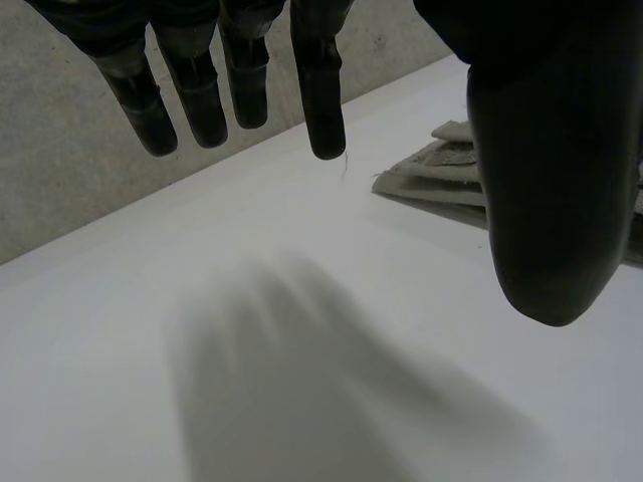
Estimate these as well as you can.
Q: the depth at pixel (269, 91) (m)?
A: 0.651
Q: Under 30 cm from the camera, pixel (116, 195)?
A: No
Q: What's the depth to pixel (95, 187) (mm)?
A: 581
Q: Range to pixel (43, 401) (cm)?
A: 28.4
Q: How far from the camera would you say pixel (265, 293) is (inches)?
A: 12.2
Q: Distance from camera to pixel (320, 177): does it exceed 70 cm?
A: No
